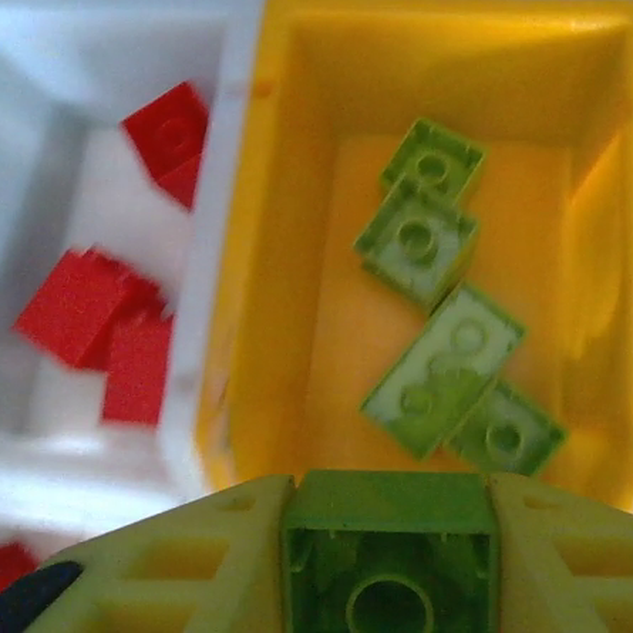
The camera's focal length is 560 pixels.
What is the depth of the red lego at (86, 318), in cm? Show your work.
Actual span ≈ 4.2 cm
Edges: (58, 357), (126, 264)
Span in the image = sqrt((126 - 58)^2 + (357 - 264)^2) = 115 px
Depth = focal length * actual span / span in the image = 560 * 4.2 / 115 = 20.5 cm
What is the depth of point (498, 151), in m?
0.233
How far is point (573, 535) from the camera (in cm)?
7.0
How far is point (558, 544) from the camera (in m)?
0.068
